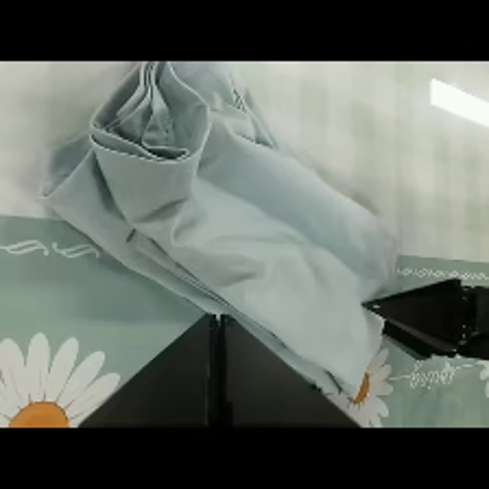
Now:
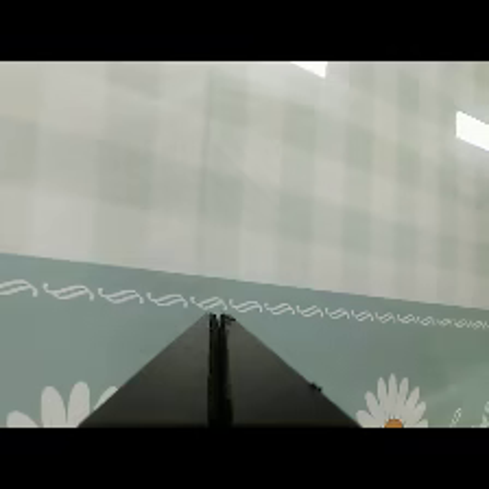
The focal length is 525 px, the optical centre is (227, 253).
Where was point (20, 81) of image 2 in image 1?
out of view
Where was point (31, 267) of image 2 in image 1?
out of view
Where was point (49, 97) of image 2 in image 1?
out of view
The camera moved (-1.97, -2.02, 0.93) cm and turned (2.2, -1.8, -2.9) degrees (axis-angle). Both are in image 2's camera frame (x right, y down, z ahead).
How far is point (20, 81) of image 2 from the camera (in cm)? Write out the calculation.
Same point in image 1: out of view, so can't triangulate
Depth by eye: about 30.5 cm
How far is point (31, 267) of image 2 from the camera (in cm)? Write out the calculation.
Same point in image 1: out of view, so can't triangulate
Depth by eye: about 30.1 cm
